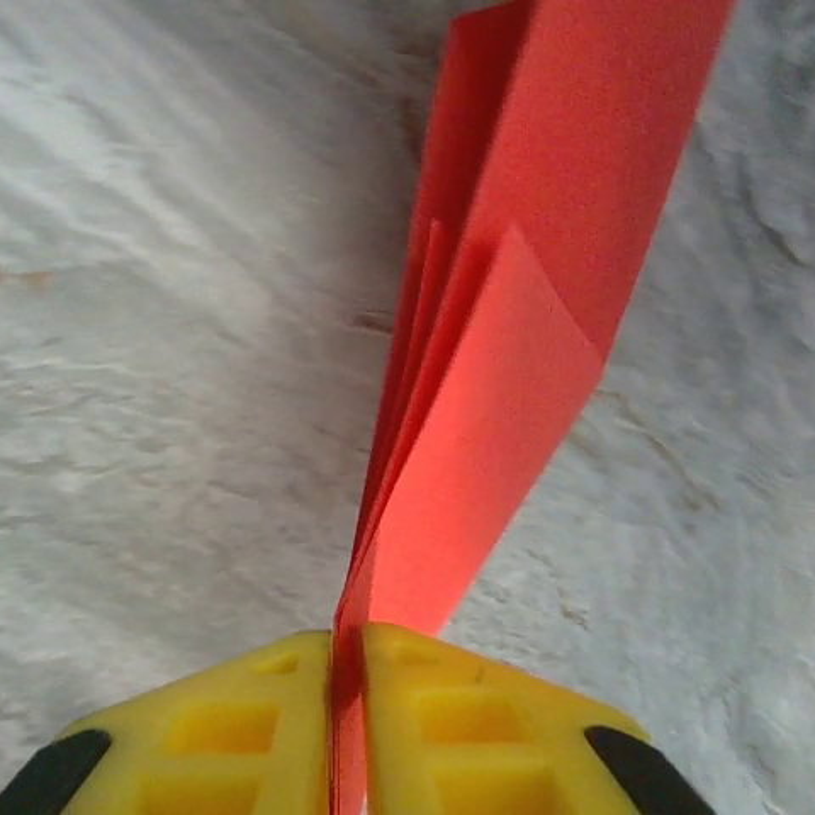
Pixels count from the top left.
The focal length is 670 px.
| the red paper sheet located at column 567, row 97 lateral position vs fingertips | right by 5.0 centimetres |
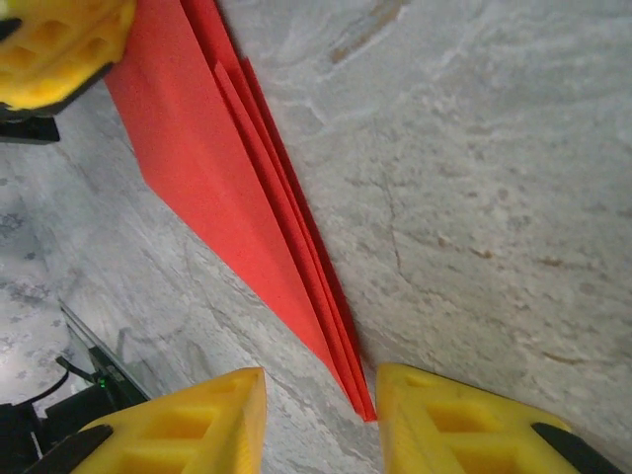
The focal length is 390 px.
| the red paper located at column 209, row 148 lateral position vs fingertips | left by 3.4 centimetres |
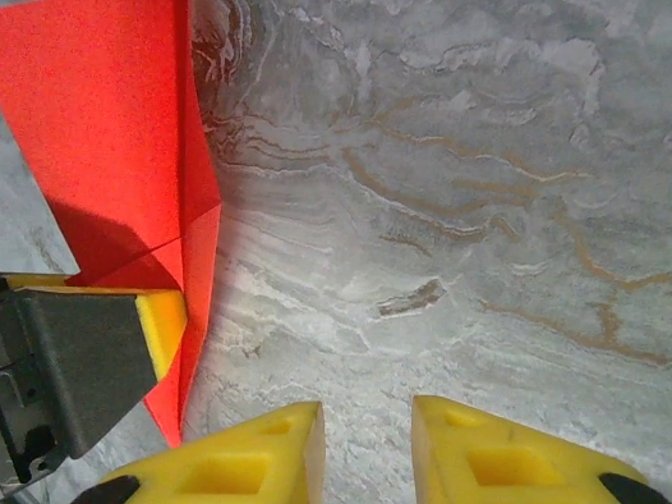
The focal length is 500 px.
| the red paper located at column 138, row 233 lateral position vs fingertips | left by 9.0 centimetres |
